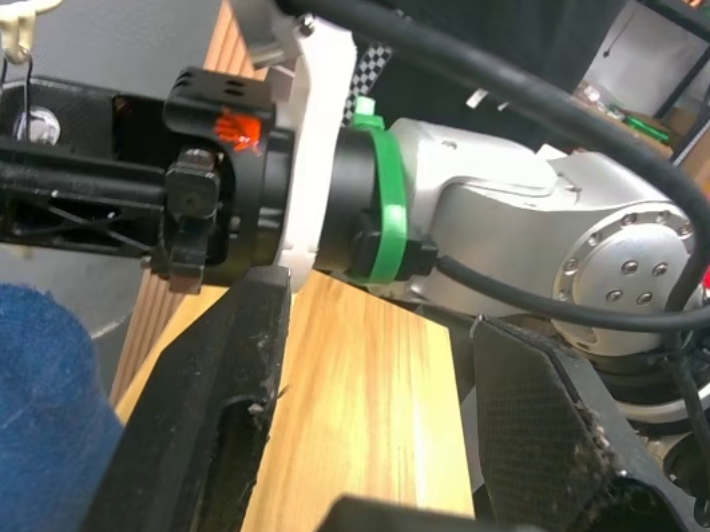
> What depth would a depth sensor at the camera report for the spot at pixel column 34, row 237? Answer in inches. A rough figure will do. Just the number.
5
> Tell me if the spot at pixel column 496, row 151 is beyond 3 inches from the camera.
yep
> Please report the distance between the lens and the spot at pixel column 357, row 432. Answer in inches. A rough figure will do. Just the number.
15
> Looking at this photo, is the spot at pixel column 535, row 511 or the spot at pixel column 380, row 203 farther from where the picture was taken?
spot at pixel column 380, row 203
